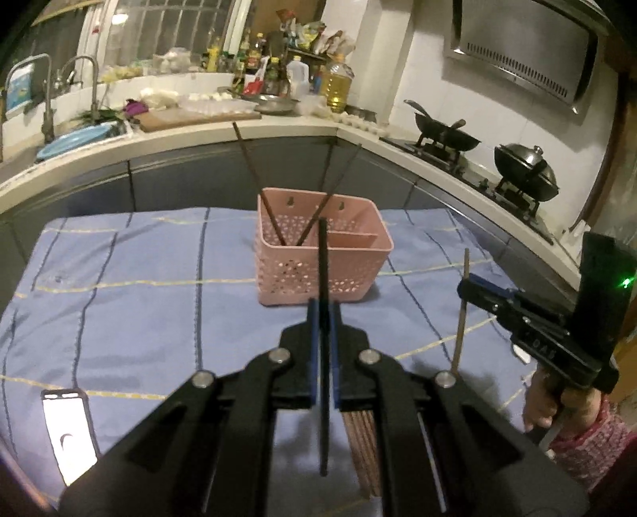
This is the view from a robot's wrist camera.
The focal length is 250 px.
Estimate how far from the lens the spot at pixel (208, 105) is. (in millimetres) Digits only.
606
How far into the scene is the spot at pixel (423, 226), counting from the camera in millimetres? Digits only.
604
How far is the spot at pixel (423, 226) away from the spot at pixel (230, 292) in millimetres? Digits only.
503
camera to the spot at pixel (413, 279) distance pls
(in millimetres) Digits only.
427
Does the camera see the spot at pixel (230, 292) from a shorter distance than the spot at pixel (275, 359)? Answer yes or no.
No.
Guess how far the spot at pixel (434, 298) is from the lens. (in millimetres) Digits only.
399
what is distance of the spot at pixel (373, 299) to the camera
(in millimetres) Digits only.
364
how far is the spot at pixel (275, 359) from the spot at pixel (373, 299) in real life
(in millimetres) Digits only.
307
